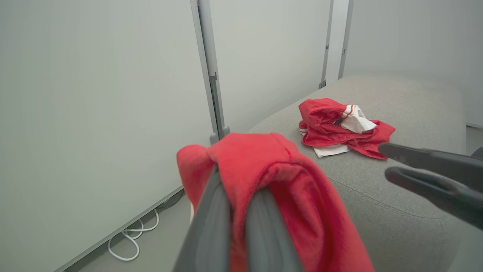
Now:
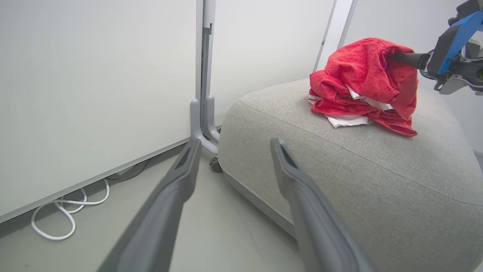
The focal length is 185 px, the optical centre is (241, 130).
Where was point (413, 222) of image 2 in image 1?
[383, 234]
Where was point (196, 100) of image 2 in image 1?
[214, 134]
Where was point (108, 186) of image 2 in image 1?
[157, 213]
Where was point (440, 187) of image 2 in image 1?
[402, 205]
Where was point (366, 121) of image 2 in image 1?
[345, 149]
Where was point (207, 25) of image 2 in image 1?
[212, 74]
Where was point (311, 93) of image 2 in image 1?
[301, 125]
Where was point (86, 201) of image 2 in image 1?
[143, 228]
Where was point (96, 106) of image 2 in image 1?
[141, 159]
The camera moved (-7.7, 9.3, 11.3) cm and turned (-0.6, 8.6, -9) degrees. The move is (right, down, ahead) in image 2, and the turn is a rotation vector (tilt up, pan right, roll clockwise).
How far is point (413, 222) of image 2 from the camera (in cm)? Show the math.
Same point in image 1: (383, 234)
Lens distortion: too large to triangulate
Depth by eye ≈ 26.8 cm
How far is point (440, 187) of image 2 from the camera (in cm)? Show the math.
Same point in image 1: (402, 205)
Lens distortion: too large to triangulate
Depth by eye ≈ 26.5 cm
